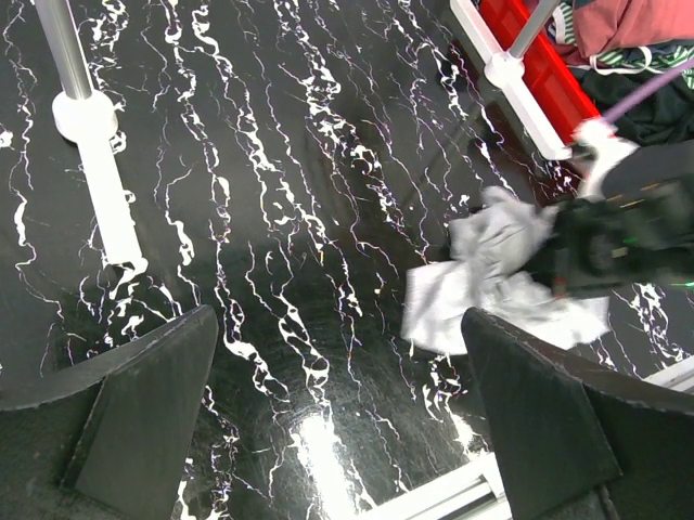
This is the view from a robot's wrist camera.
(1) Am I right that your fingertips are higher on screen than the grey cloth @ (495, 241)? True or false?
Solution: false
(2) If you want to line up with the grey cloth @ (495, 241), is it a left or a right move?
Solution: right
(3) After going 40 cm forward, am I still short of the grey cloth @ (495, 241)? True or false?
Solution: false
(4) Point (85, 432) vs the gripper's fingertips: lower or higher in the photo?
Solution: lower
